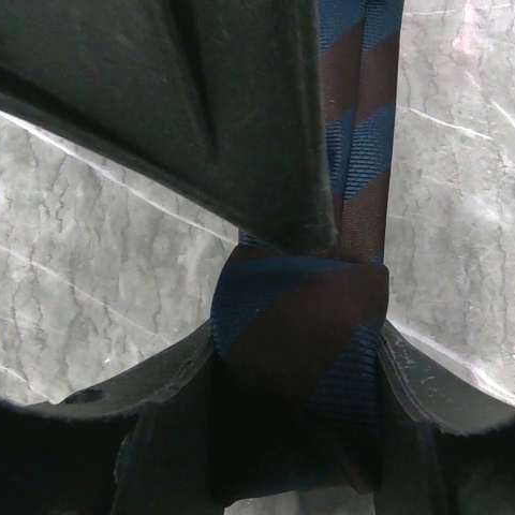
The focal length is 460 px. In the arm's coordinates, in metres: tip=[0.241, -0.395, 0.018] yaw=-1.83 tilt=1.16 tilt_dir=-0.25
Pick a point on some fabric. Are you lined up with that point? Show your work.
Fabric: at (297, 305)
Going straight down, the gripper lands at: (304, 314)
Error right in the image ≈ 0.001 m
Error up in the image ≈ -0.002 m
Image right, in the arm's axes = (cos(yaw), sin(yaw)) = (cos(-1.83), sin(-1.83)) = (-0.256, -0.967)
Image up, in the arm's axes = (-sin(yaw), cos(yaw)) = (0.967, -0.256)
Move = error right × image right + error up × image up = 0.001 × (-0.256, -0.967) + (-0.002) × (0.967, -0.256) = (-0.002, 0.000) m
Goal = tip + move = (0.241, -0.395) + (-0.002, 0.000) = (0.239, -0.395) m
Distance to move = √((-0.002)² + 0.000²) = 0.002 m
Lined up (within 0.02 m)? 0.002 < 0.02, so yes
